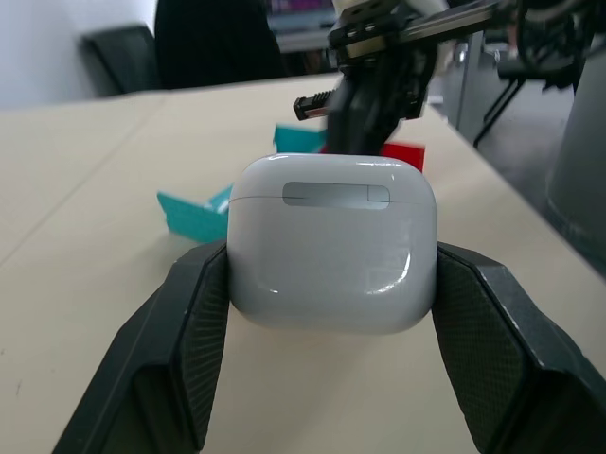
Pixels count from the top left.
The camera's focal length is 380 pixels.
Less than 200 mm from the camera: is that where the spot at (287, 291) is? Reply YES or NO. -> YES
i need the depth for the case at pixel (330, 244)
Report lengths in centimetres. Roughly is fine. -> around 9 cm
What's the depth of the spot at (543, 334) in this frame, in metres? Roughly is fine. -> around 0.06 m
